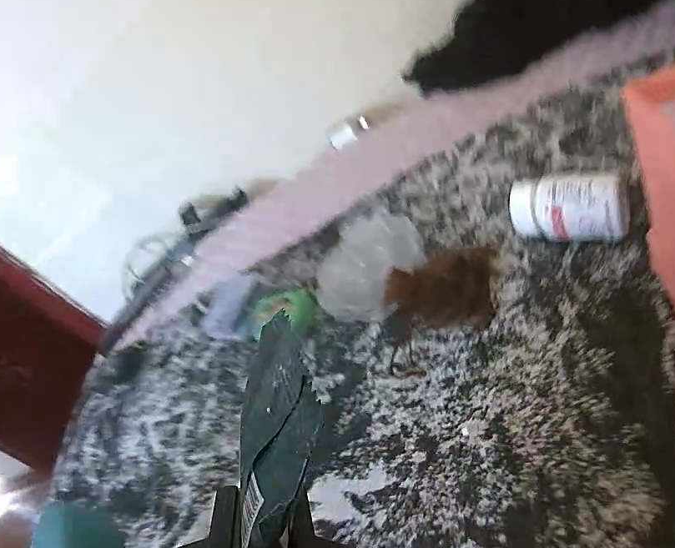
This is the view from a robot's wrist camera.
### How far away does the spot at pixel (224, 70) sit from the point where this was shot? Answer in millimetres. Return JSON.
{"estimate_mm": 696}

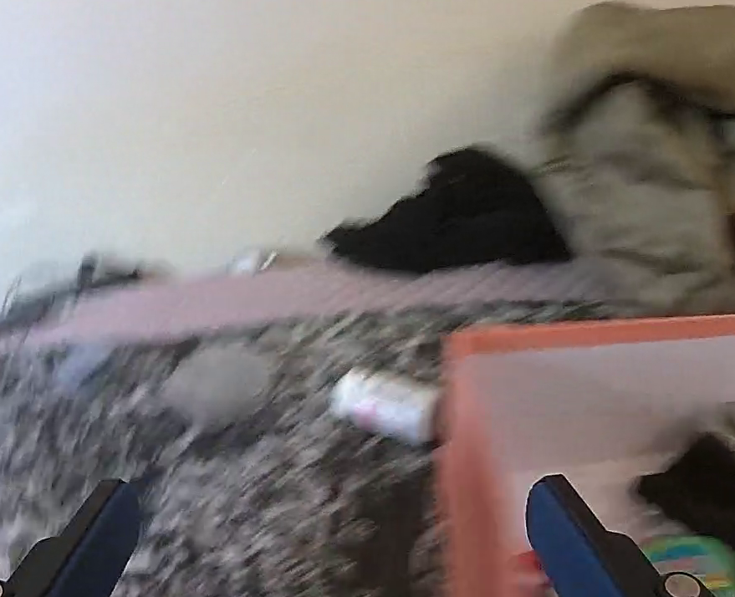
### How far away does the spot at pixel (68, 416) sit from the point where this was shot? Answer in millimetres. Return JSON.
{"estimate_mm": 468}

